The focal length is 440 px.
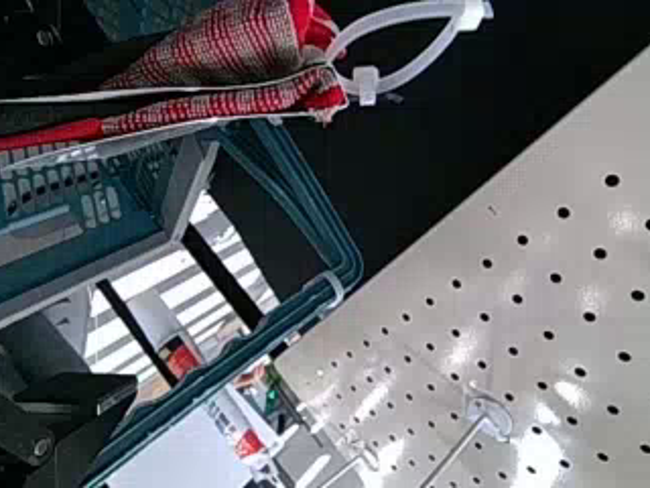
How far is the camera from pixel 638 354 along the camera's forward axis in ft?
0.783

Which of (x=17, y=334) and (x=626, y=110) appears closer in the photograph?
(x=626, y=110)

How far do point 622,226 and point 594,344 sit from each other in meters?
0.076

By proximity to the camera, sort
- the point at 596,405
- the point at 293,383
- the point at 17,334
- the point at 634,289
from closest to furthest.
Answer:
the point at 634,289 → the point at 596,405 → the point at 293,383 → the point at 17,334

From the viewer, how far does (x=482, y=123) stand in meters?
0.275

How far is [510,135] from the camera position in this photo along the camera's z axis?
10.37 inches

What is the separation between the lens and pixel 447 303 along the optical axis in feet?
1.015

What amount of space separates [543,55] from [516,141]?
1.92 inches

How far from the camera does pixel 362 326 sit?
37.7 cm

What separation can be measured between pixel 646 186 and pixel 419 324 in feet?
0.581

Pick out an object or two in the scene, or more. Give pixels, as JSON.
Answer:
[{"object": "basket", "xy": [70, 269]}, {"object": "gloves", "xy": [222, 51]}]

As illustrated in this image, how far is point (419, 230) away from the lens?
1.094ft

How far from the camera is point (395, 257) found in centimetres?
35.7

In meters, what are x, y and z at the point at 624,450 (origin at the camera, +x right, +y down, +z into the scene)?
(0.187, 0.129, 0.266)

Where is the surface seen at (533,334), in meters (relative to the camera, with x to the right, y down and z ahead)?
(0.133, 0.058, 0.275)

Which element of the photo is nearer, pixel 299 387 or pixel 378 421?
pixel 378 421

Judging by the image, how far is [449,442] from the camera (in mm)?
363

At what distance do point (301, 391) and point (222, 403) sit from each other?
0.108 meters
